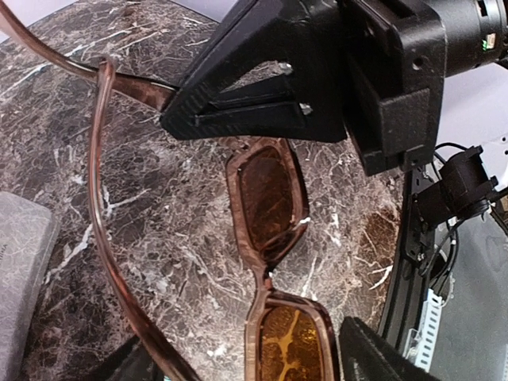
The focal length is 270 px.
Query: How far must I translate sideways so my jaws align with the grey case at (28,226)? (Unit: meters)
Result: 0.186 m left
Query: How far should I advance the hand so its fingertips are level with the grey case? (Unit: meters)
Result: 0.086 m
